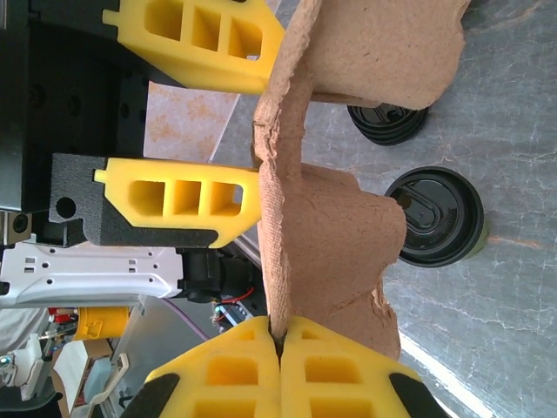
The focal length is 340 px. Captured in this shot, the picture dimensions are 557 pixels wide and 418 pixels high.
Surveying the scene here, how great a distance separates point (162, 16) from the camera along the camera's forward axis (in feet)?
0.325

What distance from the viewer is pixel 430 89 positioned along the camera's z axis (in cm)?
9.6

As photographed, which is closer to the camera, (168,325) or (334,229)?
(334,229)

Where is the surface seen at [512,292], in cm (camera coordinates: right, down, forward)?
(23.0, 8.6, 33.7)

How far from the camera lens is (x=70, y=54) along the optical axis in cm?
10.3

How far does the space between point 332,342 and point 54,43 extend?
10.9 cm

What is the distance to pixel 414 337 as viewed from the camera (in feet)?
1.279

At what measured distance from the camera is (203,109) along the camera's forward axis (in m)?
0.754

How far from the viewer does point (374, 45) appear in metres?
0.084

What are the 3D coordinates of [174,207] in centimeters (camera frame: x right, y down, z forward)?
(-3.2, 0.0, 10.2)

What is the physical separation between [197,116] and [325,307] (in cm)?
71.5

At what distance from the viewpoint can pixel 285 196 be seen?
3.38 inches

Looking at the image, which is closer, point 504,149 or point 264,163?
point 264,163

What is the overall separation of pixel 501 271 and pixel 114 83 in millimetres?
379

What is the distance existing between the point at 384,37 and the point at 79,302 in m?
0.454

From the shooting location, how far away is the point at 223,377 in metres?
0.071

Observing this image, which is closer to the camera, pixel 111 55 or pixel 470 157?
pixel 111 55

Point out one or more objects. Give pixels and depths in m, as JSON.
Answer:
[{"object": "takeout coffee", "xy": [433, 216], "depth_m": 0.285}, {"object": "table", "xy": [513, 131], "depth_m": 0.362}, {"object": "brown pulp cup carrier", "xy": [331, 235], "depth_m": 0.095}]
